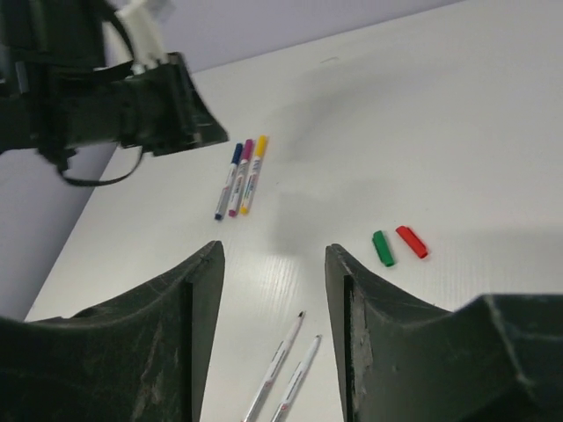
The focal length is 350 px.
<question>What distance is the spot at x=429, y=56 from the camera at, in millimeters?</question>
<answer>It's 503 millimeters away.</answer>
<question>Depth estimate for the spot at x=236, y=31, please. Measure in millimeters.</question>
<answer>Around 678 millimeters.</answer>
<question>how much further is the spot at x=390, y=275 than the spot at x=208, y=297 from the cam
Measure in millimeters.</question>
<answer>It's 266 millimeters deeper.</answer>
